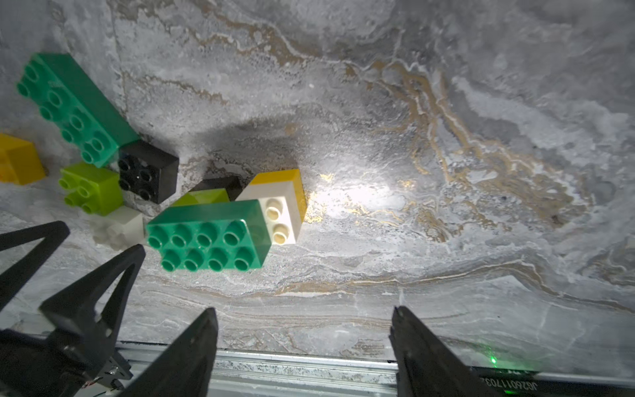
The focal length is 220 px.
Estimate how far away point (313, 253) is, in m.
0.19
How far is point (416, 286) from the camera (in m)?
0.18
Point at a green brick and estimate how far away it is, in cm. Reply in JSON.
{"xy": [56, 83], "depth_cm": 14.1}
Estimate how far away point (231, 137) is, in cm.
15.5
